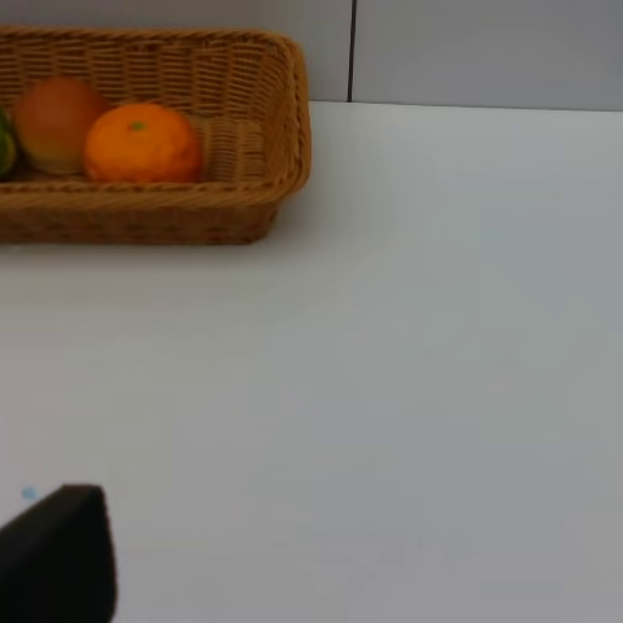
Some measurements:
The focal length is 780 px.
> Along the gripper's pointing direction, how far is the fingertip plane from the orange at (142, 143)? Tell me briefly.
The orange at (142, 143) is 406 mm ahead.
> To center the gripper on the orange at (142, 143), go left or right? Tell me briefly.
My answer: left.
